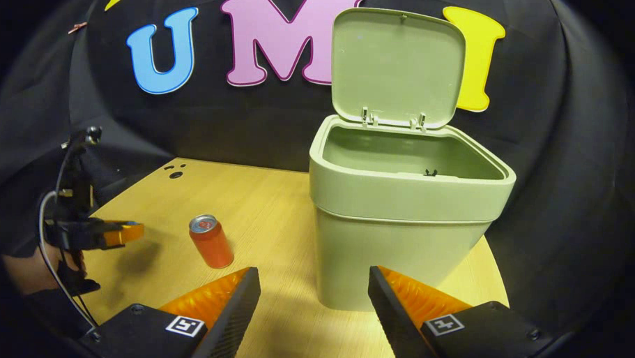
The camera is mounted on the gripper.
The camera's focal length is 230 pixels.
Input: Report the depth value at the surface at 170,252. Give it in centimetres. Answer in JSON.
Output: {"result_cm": 39.7}
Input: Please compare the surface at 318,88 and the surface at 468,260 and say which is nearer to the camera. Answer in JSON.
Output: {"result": "surface at 468,260"}
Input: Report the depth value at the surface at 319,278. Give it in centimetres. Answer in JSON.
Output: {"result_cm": 27.0}
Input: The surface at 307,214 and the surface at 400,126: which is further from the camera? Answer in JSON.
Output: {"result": "surface at 307,214"}
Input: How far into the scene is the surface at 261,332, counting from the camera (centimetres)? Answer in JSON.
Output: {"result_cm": 26.6}
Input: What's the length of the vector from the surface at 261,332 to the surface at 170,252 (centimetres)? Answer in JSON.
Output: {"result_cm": 28.9}
